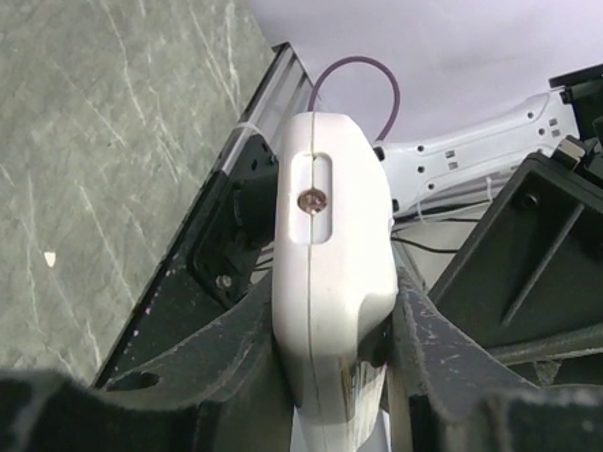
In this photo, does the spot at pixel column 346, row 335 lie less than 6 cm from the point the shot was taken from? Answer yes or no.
No
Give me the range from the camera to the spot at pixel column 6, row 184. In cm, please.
37.7 cm
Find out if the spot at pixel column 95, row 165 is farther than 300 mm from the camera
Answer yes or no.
Yes
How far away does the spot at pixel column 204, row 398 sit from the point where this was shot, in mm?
70 mm
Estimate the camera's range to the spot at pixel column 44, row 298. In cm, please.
38.3 cm
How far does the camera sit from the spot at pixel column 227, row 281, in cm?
53.3 cm
